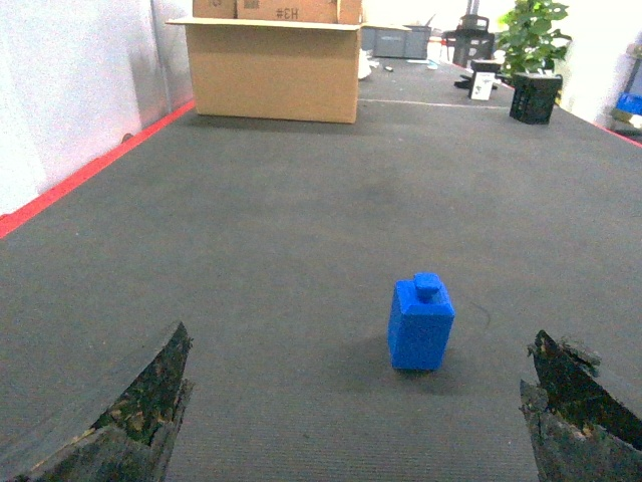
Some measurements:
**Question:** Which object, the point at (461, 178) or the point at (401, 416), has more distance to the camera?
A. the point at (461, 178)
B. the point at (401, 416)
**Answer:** A

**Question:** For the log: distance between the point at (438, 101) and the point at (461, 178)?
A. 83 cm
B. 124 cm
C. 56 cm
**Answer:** A

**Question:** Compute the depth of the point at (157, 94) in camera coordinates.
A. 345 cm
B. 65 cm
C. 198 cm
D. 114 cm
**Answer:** D

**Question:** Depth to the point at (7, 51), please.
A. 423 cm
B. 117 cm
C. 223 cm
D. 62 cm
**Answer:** D

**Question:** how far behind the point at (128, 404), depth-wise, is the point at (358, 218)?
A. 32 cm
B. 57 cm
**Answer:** B

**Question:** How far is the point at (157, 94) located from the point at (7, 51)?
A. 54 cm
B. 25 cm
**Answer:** A

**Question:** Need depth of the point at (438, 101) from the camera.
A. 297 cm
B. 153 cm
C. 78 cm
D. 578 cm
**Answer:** B

